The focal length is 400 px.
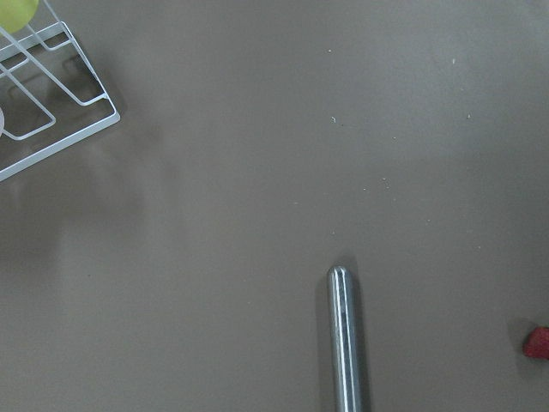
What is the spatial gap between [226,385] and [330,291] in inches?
5.06

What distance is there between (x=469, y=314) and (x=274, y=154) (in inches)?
9.97

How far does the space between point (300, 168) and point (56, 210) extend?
0.25 metres

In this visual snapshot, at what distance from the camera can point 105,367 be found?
0.36 m

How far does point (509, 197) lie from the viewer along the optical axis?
1.397ft

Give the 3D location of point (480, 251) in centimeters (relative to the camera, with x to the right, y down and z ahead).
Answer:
(21.1, 4.5, 40.9)

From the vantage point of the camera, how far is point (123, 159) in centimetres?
40.7

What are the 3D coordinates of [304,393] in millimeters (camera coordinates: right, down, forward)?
(27, 170, 365)

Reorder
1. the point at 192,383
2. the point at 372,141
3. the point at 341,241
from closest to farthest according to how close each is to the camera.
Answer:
the point at 192,383, the point at 341,241, the point at 372,141

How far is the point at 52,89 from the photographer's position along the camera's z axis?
1.375 ft

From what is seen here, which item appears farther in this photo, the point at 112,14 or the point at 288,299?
the point at 112,14

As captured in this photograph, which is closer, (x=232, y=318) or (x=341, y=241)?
(x=232, y=318)

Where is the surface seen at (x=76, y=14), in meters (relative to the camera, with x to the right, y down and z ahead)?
(-0.222, -0.217, 0.445)

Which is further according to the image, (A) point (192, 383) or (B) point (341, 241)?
(B) point (341, 241)

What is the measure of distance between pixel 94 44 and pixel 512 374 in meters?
0.55

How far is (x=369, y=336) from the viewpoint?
38.2 centimetres

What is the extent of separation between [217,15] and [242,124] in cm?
13.8

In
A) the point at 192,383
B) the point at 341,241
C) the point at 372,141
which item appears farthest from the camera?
the point at 372,141

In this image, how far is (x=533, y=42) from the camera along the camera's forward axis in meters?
0.48

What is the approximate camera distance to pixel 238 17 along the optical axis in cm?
45.7

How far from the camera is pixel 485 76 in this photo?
1.511 feet

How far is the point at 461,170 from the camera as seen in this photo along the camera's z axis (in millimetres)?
430

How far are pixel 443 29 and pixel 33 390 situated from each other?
57.0 centimetres
